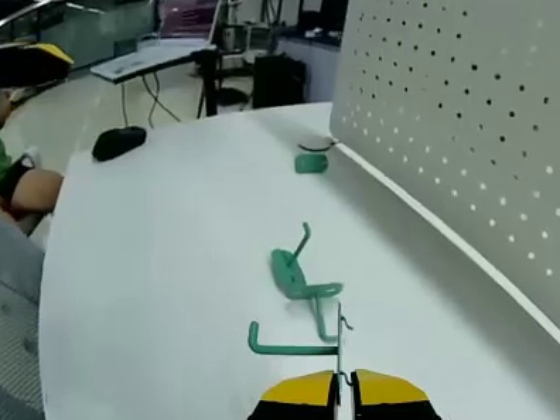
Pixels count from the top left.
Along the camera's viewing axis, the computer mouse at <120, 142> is 42.8 centimetres out.
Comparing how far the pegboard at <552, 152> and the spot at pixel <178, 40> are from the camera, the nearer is the pegboard at <552, 152>.
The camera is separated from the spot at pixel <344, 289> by 23.5 centimetres.
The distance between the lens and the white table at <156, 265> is 25.4 centimetres.
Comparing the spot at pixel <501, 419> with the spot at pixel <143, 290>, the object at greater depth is the spot at pixel <143, 290>.
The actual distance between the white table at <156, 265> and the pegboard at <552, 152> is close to 35.2 centimetres.
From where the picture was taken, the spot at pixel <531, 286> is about 19.8 centimetres away.
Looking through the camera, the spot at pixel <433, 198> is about 29.8 centimetres away.
